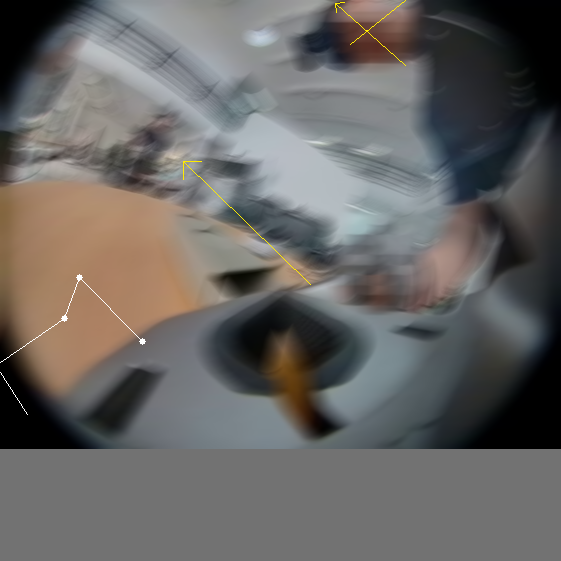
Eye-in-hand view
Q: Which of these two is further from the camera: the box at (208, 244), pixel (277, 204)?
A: pixel (277, 204)
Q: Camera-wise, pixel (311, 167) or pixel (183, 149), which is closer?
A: pixel (311, 167)
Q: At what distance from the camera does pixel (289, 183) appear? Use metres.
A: about 3.20 m
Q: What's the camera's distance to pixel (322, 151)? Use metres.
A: about 2.95 m
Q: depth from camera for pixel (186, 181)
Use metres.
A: about 3.67 m
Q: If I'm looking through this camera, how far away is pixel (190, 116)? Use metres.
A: about 2.92 m
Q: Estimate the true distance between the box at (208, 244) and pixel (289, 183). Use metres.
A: about 3.18 m
